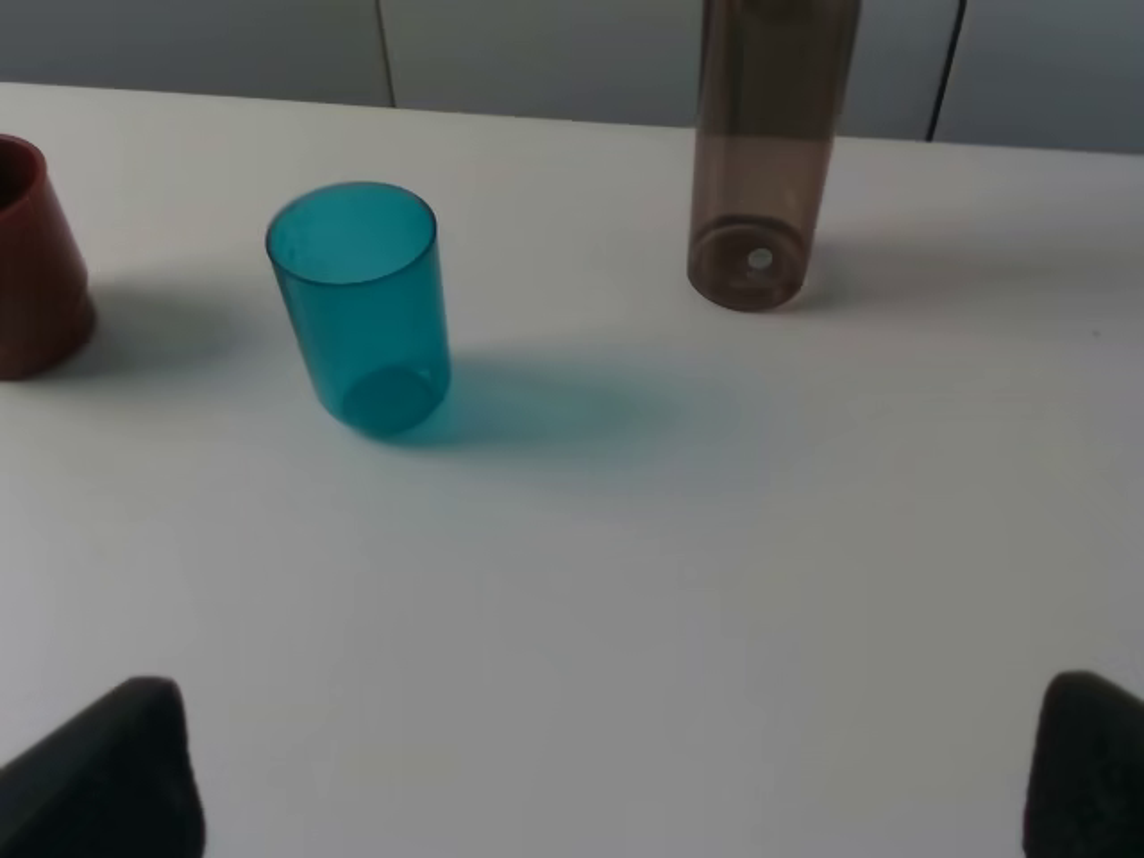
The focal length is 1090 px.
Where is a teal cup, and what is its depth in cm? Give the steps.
Position in the image: (361, 304)
Edges: (335, 185), (414, 430)
Span in the image = √((414 − 335)² + (430 − 185)²) = 257 px
Real span ≈ 11.4 cm
Distance = focal length × real span / span in the image = 1090 × 11.4 / 257 = 48.4 cm
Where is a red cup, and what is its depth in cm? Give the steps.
Position in the image: (36, 260)
Edges: (47, 174), (47, 369)
Span in the image = 369 − 174 = 195 px
Real span ≈ 9.2 cm
Distance = focal length × real span / span in the image = 1090 × 9.2 / 195 = 51.4 cm
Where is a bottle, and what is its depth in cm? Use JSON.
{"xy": [767, 145], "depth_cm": 49.6}
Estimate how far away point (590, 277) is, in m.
0.576
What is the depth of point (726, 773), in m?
0.393
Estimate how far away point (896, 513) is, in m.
0.473
